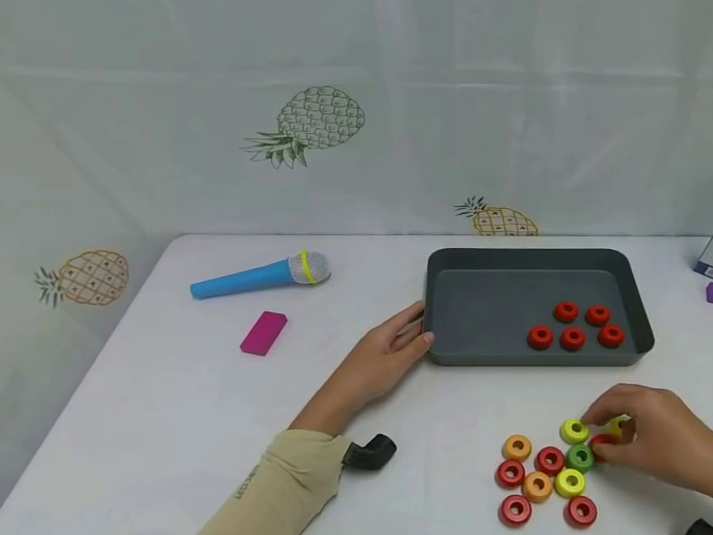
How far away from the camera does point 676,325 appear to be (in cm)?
52.6

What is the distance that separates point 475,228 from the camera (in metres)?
0.693

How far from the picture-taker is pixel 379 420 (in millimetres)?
528

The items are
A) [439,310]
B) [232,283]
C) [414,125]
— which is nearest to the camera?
[414,125]

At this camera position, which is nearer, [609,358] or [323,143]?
[609,358]

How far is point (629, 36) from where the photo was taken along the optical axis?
411mm

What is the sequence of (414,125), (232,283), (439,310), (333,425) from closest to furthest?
(333,425), (414,125), (439,310), (232,283)

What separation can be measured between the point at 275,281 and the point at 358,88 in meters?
0.292

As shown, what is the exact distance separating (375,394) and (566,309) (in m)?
0.257

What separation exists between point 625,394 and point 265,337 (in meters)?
0.419

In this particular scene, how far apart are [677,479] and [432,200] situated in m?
0.460

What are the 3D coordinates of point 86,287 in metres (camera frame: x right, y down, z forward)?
(-0.345, 0.030, 0.740)

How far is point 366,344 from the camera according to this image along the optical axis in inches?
20.14

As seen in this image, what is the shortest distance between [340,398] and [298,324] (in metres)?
0.172

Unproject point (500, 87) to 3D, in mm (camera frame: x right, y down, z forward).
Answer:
(148, -209, 485)

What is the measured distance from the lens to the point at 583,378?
0.514 m

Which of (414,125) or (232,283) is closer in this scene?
(414,125)

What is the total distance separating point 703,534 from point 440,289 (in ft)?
1.322

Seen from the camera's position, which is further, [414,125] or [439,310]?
[439,310]

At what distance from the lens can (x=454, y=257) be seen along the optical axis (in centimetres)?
63.9

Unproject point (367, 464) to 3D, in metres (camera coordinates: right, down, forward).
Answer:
(0.011, 0.214, 0.477)

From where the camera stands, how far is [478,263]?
0.638 metres

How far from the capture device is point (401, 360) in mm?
515
